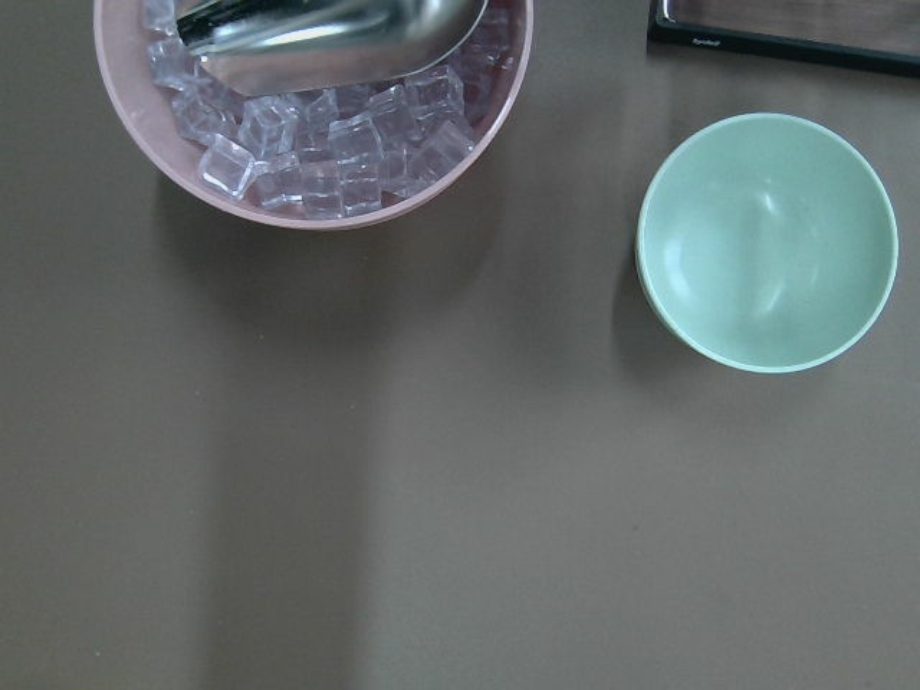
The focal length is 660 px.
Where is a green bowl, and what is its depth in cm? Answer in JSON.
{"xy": [768, 236], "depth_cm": 38.9}
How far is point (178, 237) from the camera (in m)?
0.39
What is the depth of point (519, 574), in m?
0.38
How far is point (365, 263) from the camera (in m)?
0.39
